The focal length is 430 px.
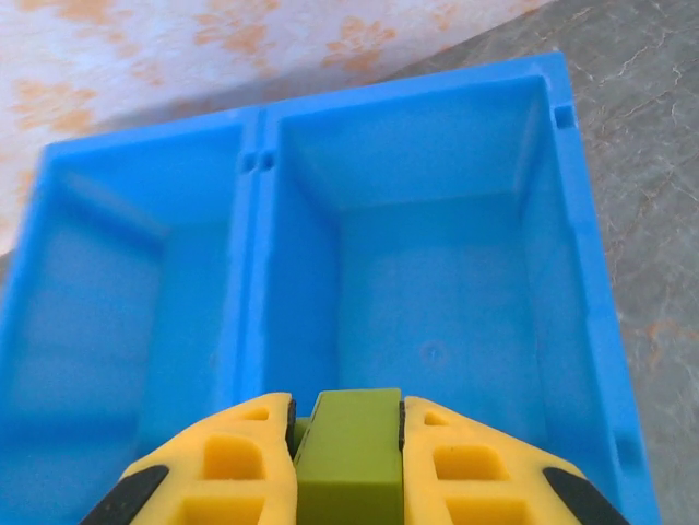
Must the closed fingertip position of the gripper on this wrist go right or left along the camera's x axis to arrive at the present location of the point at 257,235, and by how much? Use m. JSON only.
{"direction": "left", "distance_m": 0.047}

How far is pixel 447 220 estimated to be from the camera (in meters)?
0.30

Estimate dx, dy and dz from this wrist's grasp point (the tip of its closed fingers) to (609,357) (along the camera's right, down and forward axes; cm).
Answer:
(9.2, 0.0, 5.9)

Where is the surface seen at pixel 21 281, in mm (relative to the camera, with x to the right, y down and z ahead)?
(-188, 13, 239)

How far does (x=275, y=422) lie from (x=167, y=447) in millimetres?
18

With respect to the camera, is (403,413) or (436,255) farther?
(436,255)

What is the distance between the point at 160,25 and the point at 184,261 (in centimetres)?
16.9

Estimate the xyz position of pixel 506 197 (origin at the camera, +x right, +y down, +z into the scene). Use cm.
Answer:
(10.5, -4.2, 29.4)

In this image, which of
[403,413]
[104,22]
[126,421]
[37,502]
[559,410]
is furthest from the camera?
[126,421]

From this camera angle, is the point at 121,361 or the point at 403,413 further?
the point at 121,361

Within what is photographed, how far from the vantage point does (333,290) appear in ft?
0.96

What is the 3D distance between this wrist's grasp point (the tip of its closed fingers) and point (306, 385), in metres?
0.14

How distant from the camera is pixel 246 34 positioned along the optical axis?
0.967 feet

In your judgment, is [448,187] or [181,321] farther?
[181,321]

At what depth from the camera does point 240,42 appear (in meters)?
0.30

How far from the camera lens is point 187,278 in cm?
33.9

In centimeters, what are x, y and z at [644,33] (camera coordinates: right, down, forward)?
(21.6, -16.8, 31.5)

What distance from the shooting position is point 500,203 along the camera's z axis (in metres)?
0.29

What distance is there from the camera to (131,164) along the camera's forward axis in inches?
10.59

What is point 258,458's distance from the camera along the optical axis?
6.8cm

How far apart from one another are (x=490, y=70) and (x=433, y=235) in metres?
0.12

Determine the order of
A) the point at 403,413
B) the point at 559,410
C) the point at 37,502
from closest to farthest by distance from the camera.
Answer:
the point at 403,413, the point at 559,410, the point at 37,502

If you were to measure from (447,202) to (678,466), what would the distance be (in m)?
0.20

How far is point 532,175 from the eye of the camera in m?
0.24

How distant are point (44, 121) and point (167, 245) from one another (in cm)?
12.2

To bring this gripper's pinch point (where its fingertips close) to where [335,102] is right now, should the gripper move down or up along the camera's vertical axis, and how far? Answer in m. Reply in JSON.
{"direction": "up", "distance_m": 0.116}

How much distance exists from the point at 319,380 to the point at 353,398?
0.17 meters
